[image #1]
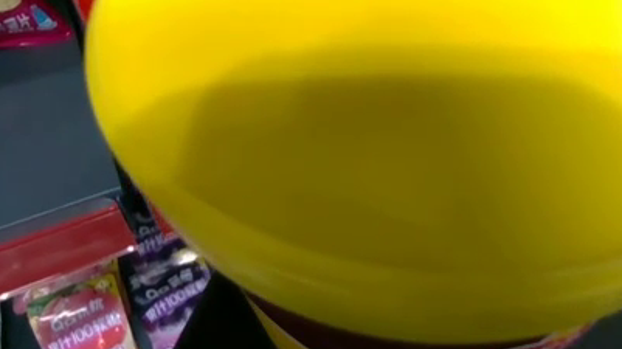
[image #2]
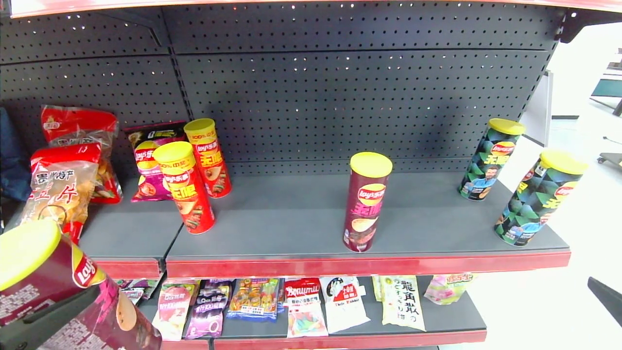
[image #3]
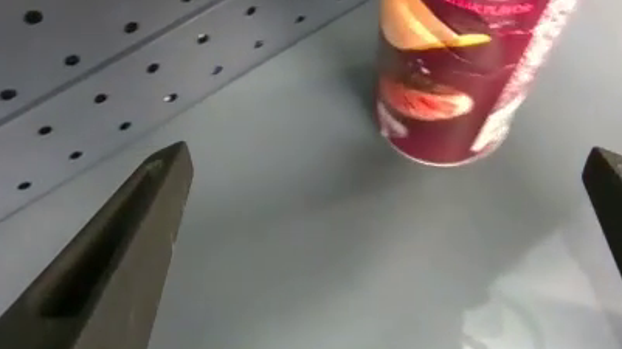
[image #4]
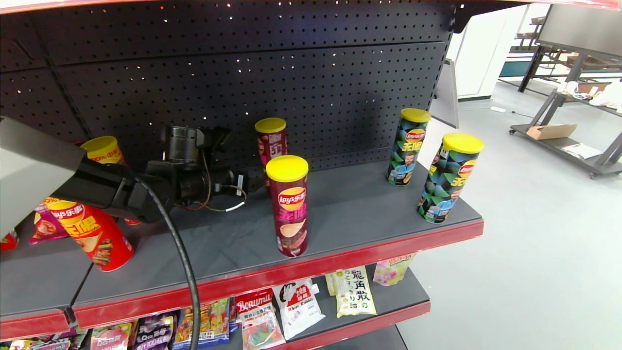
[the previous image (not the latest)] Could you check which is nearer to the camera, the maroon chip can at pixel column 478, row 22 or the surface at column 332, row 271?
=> Going with the maroon chip can at pixel column 478, row 22.
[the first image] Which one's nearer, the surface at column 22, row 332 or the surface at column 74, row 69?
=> The surface at column 74, row 69.
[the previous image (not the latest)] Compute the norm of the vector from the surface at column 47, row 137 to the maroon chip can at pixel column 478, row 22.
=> Looks like 186 millimeters.
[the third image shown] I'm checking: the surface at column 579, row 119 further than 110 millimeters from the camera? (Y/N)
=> Y.
